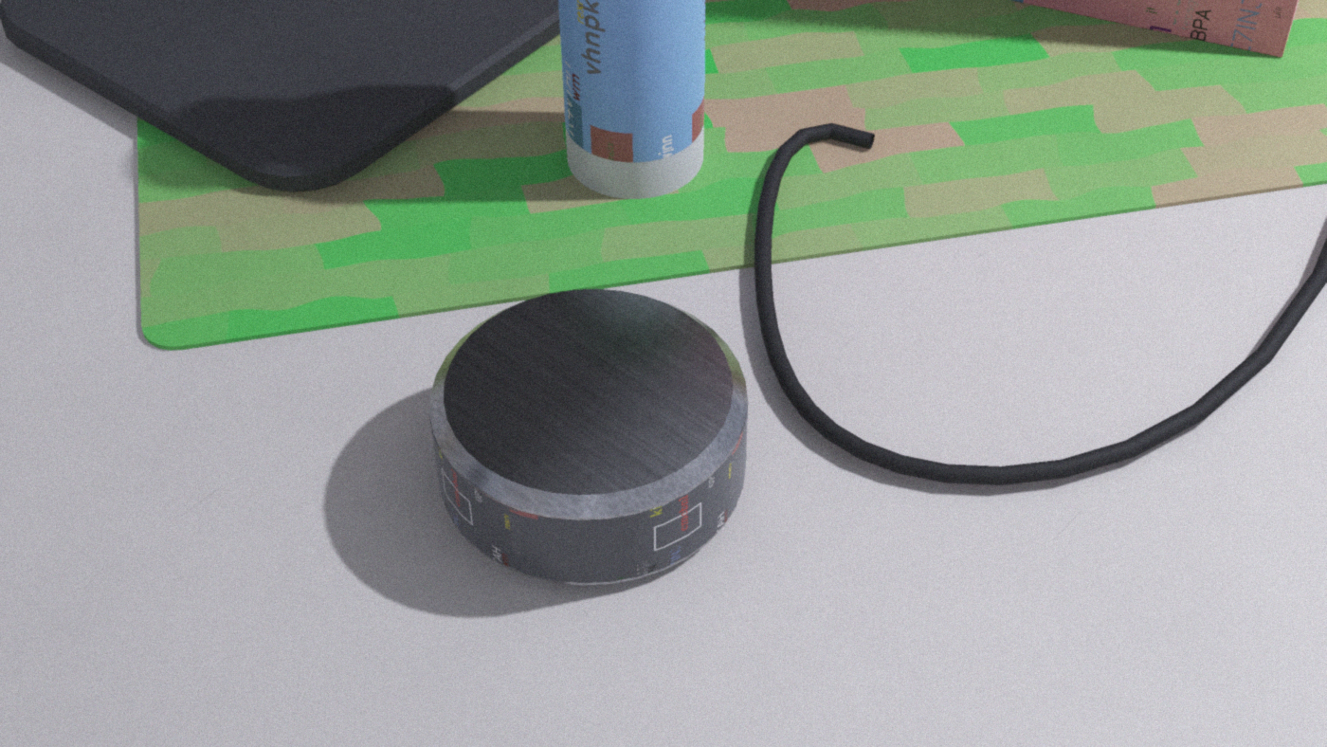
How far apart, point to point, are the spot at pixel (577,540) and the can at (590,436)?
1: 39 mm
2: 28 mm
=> 2
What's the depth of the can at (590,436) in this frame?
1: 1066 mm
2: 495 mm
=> 2
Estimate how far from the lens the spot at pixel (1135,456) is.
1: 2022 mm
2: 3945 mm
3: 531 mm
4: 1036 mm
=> 3
